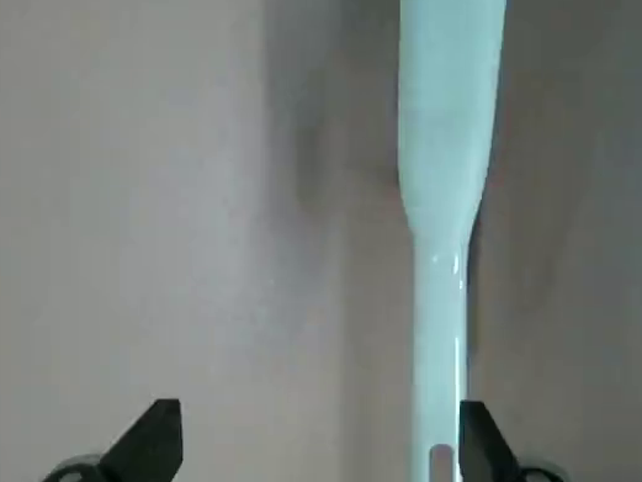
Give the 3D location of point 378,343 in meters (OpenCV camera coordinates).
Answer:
(0.033, 0.057, 0.265)

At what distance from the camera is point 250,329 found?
270 mm

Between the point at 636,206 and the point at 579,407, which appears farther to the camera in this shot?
the point at 579,407

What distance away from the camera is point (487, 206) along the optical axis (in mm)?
238

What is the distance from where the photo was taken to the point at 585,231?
9.31 inches

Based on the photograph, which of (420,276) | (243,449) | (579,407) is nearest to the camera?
(420,276)

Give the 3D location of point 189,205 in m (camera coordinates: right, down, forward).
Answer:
(-0.068, -0.018, 0.253)

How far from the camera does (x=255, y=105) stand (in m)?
0.23

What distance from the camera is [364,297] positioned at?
0.845 feet

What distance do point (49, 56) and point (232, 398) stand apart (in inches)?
8.03

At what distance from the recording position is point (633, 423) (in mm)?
266

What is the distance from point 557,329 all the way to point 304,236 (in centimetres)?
14.7

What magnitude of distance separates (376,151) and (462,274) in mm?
73

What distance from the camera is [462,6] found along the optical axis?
17.3 centimetres

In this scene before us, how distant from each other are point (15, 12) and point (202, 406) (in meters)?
0.23

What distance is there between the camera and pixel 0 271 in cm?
27.4

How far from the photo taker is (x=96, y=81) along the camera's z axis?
23.9 cm

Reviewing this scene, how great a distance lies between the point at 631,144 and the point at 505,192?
0.06 metres

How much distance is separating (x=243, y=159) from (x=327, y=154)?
0.139 feet

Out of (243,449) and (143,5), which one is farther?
(243,449)

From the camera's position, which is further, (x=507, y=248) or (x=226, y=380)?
(x=226, y=380)

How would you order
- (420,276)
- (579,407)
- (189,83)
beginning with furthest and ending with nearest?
1. (579,407)
2. (189,83)
3. (420,276)

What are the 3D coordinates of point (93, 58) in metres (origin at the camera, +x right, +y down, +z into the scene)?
(-0.109, -0.087, 0.236)
